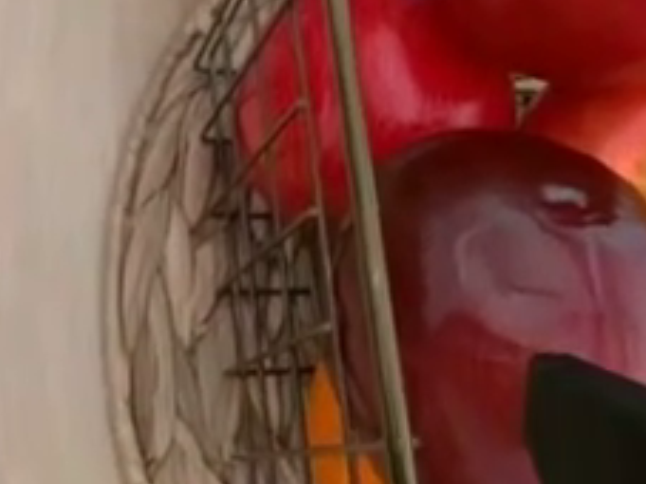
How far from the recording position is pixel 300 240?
0.934 ft

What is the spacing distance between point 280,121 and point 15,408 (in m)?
0.113

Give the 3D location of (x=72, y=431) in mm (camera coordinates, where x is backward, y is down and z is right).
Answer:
(-267, 57, -74)

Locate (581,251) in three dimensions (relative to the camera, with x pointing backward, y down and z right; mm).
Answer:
(-191, 2, 49)

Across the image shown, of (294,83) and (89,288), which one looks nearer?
(294,83)

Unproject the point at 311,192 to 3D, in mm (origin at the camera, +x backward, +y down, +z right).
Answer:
(-248, -13, -4)

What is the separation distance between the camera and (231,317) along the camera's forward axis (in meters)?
0.294

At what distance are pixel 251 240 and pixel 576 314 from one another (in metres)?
0.133

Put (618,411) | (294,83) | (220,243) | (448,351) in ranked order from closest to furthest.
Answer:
(618,411) < (448,351) < (294,83) < (220,243)

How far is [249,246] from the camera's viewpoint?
297 millimetres

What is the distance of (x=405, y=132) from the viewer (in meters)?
0.243

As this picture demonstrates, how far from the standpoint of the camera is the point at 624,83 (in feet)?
0.778

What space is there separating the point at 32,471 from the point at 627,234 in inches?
6.68

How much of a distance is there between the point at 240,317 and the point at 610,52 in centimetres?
13.3

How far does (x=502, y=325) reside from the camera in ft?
0.596

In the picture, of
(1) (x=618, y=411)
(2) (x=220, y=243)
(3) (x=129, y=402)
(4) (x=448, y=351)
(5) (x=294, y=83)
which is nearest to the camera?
(1) (x=618, y=411)

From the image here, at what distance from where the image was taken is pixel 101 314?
0.917 ft

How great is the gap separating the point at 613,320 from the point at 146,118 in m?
0.168

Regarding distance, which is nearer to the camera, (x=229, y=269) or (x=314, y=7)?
(x=314, y=7)

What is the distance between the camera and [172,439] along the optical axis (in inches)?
10.82

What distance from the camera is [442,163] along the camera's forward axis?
0.662 ft

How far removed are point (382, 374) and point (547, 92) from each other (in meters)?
0.114

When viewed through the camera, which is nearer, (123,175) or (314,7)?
(314,7)
